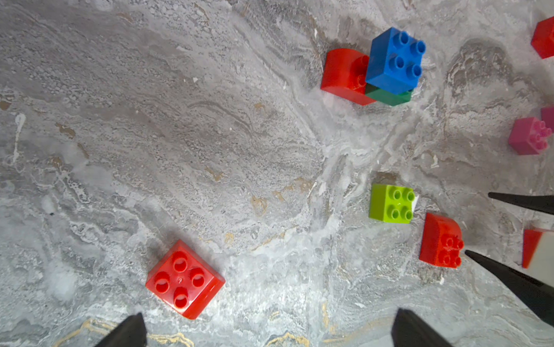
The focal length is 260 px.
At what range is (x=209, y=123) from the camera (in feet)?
0.627

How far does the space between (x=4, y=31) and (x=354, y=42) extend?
0.820ft

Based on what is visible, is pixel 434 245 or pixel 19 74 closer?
pixel 19 74

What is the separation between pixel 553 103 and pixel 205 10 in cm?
44.9

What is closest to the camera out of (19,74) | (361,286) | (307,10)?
(19,74)

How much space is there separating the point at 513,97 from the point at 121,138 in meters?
0.425

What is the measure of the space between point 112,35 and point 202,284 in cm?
16.4

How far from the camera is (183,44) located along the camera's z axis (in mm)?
184

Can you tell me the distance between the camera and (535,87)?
1.111 ft

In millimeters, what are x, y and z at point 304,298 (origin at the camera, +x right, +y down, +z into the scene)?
(24, 102, 223)

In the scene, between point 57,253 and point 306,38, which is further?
point 306,38

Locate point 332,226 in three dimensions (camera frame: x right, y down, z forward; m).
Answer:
(0.049, 0.045, 0.232)

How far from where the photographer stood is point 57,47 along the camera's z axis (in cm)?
15.6

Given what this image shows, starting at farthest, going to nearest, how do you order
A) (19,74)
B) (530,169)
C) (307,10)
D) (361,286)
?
(530,169) → (361,286) → (307,10) → (19,74)

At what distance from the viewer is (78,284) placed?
0.162 m

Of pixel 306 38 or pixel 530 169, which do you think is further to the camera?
pixel 530 169

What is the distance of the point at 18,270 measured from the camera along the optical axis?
150mm

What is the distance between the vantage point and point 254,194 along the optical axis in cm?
20.5

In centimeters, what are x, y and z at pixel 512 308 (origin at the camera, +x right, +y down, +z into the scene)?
(29.8, 16.0, 33.3)

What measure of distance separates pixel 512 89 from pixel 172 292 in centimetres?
42.1

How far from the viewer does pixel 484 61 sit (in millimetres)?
302

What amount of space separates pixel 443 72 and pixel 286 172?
0.205 m

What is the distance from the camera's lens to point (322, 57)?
0.739 ft
